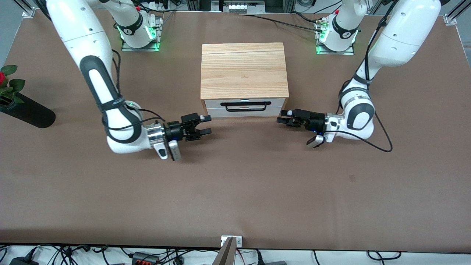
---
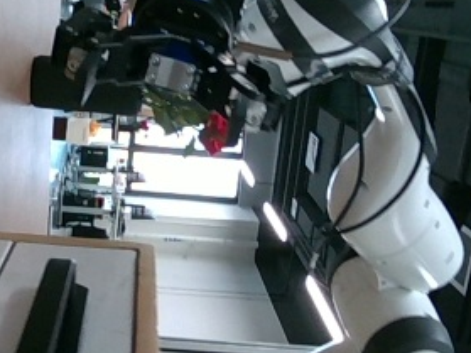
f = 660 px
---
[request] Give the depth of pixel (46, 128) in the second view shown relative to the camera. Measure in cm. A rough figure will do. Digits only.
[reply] 139
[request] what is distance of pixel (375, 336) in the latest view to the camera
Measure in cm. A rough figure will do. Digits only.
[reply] 78
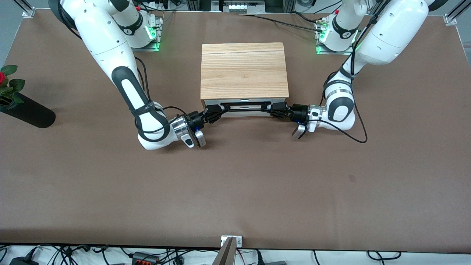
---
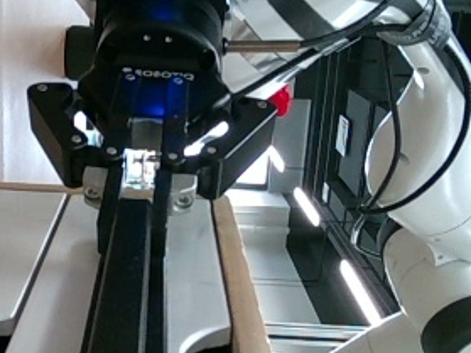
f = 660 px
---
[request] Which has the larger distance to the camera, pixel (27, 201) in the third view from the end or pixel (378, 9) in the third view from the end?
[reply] pixel (27, 201) in the third view from the end
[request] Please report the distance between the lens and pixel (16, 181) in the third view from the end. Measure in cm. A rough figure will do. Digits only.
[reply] 104
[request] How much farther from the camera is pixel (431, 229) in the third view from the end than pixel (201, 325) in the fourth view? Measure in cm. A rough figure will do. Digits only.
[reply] 52
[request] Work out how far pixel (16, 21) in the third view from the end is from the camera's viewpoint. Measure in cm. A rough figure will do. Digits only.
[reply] 93
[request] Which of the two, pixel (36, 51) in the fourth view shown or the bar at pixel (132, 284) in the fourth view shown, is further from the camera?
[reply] pixel (36, 51) in the fourth view shown
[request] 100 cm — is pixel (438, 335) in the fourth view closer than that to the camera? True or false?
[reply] true
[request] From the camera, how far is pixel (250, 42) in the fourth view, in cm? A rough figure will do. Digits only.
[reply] 49
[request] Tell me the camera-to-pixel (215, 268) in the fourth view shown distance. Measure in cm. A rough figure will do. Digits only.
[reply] 29
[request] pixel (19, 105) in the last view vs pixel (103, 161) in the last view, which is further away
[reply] pixel (19, 105) in the last view
